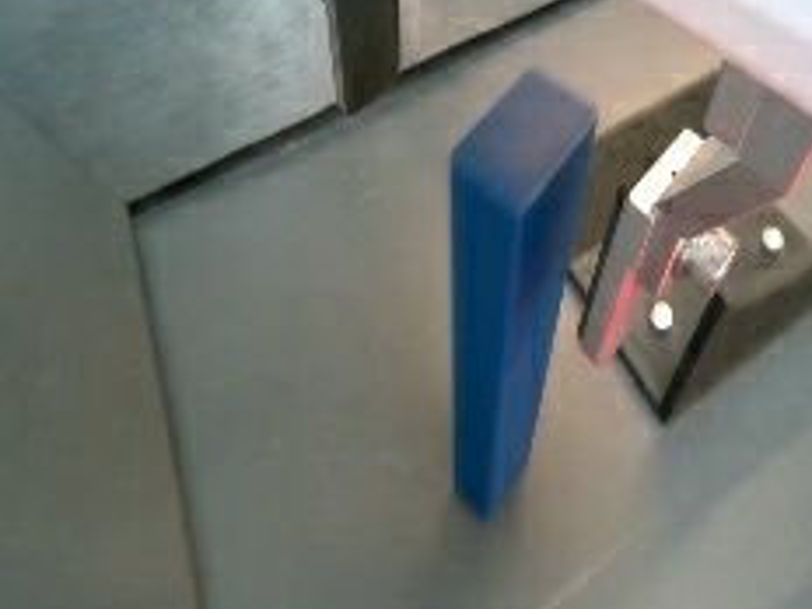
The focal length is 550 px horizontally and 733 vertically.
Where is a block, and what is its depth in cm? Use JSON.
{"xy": [519, 173], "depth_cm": 11.9}
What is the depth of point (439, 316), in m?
0.286
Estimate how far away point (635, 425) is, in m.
0.256
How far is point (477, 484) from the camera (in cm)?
21.9
